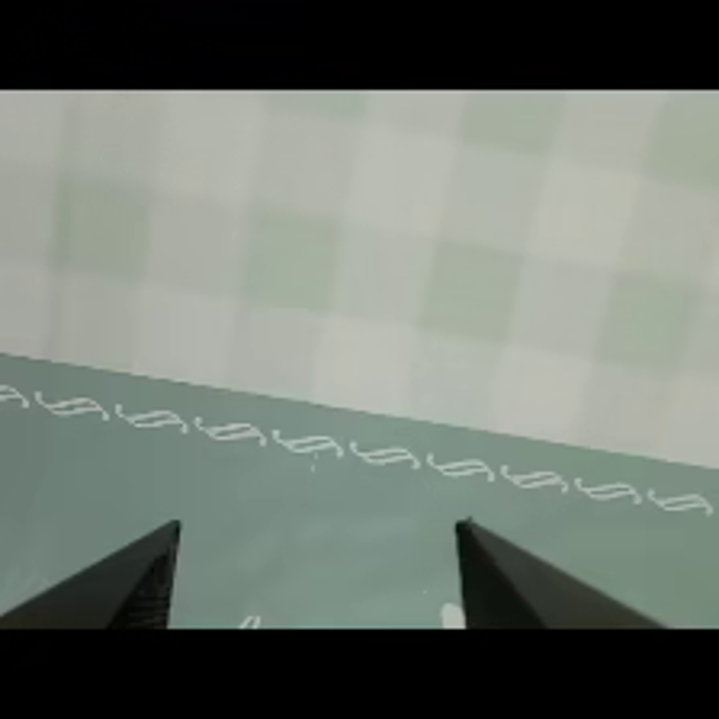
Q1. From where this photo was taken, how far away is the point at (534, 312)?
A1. Estimated at 12.9 inches.

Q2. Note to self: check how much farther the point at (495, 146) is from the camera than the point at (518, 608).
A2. 6.1 inches, approximately.

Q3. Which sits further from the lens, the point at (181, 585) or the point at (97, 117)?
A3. That's the point at (181, 585).

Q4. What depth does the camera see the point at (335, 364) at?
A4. The point at (335, 364) sits about 13.0 inches away.

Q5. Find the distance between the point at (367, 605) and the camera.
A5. I'd say 14.1 inches.

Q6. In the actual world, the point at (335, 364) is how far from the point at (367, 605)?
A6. Just about 4.7 inches.

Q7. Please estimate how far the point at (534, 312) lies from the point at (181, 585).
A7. About 8.2 inches.

